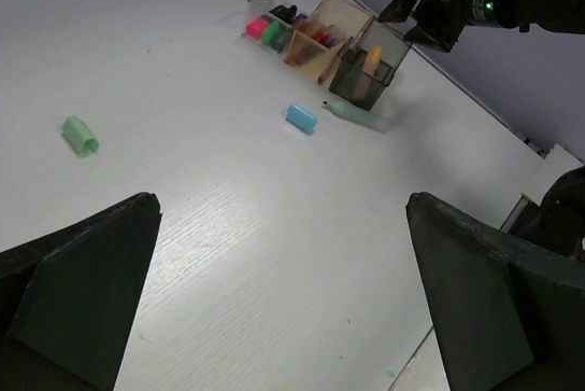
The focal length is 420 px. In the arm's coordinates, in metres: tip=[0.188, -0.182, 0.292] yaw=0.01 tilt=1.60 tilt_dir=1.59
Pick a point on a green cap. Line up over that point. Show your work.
Green cap: at (82, 138)
Where the gripper would land: (190, 381)
Error right in the picture ~ -0.150 m
Error up in the picture ~ 0.216 m
Picture right, in the arm's axes = (cos(yaw), sin(yaw)) = (cos(0.01), sin(0.01)) = (1.000, 0.010)
Picture up, in the arm's axes = (-sin(yaw), cos(yaw)) = (-0.010, 1.000)
Move = error right * picture right + error up * picture up = -0.150 * (1.000, 0.010) + 0.216 * (-0.010, 1.000) = (-0.152, 0.214) m
Target = tip + move = (0.188, -0.182) + (-0.152, 0.214) = (0.036, 0.032) m
Distance to move = sqrt((-0.152)**2 + 0.214**2) = 0.262 m
Lined up already (within 0.02 m)? 0.262 >= 0.02, so no
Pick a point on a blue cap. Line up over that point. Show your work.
Blue cap: at (299, 116)
Where the gripper would land: (190, 381)
Error right in the picture ~ 0.093 m
Error up in the picture ~ 0.328 m
Picture right, in the arm's axes = (cos(yaw), sin(yaw)) = (cos(0.01), sin(0.01)) = (1.000, 0.010)
Picture up, in the arm's axes = (-sin(yaw), cos(yaw)) = (-0.010, 1.000)
Move = error right * picture right + error up * picture up = 0.093 * (1.000, 0.010) + 0.328 * (-0.010, 1.000) = (0.090, 0.329) m
Target = tip + move = (0.188, -0.182) + (0.090, 0.329) = (0.278, 0.147) m
Distance to move = sqrt(0.090**2 + 0.329**2) = 0.341 m
Lined up already (within 0.02 m)? 0.341 >= 0.02, so no
